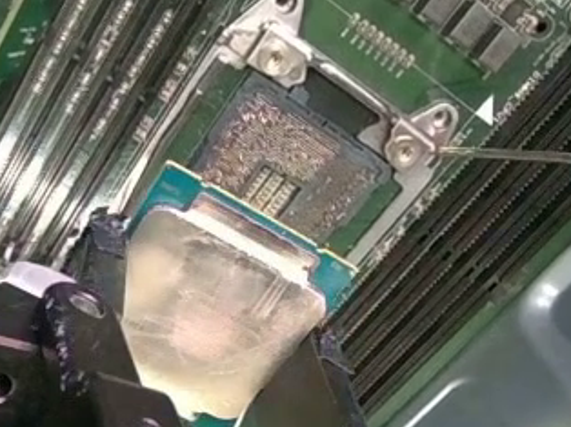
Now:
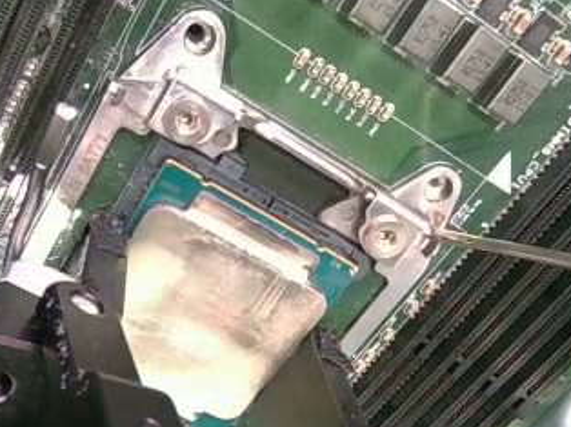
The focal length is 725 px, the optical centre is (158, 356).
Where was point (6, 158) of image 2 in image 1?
[142, 82]
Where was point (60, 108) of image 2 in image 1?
[185, 46]
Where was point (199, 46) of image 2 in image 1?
[285, 7]
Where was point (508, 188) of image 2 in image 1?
[490, 121]
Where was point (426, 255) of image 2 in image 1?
[431, 168]
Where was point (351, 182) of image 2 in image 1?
[382, 109]
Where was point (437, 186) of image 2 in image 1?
[441, 117]
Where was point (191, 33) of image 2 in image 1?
out of view
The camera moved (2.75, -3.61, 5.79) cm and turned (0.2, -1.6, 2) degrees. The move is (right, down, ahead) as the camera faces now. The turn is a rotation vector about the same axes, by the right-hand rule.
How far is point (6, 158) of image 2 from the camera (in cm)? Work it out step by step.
Match in image 1: (142, 82)
Lens distortion: small
Without the rotation = (142, 82) rotated by (-0.2, 1.6, -2) degrees = (153, 85)
Parallax in x = 153 − 6 = 147 px
Pixels from centre = 153 − 158 = -5 px
Depth = (focal length × move right − pixels from centre × move ahead) / parallax = (725 × 2.75 − (-5) × 5.79) / 147 = (1993.75 − (-28.95)) / 147 = 2022.7 / 147 = 13.8 cm
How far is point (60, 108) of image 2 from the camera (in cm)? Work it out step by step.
Match in image 1: (185, 46)
Lens distortion: small
Without the rotation = (185, 46) rotated by (-0.2, 1.6, -2) degrees = (194, 48)
Parallax in x = 194 − 60 = 134 px
Pixels from centre = 194 − 158 = 36 px
Depth = (focal length × move right − pixels from centre × move ahead) / parallax = (725 × 2.75 − 36 × 5.79) / 134 = (1993.75 − 208.44) / 134 = 1785.31 / 134 = 13.3 cm
